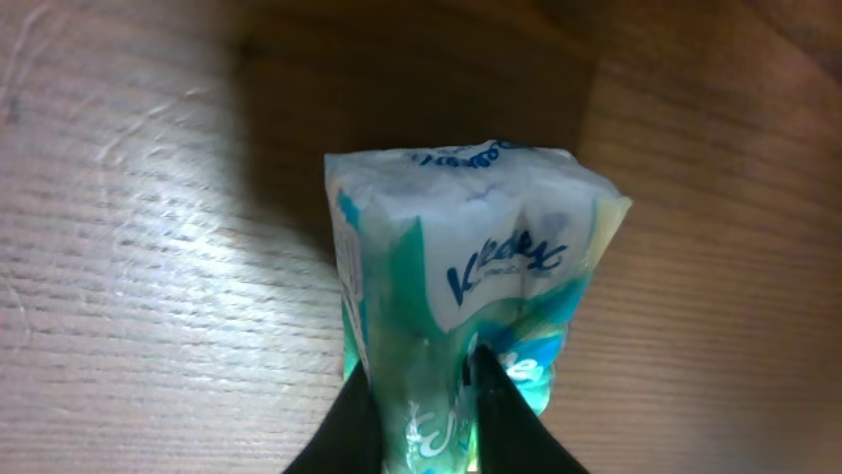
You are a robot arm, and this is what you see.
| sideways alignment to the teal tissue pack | 0.9 centimeters right |
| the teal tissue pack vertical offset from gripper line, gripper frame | 4.4 centimeters up |
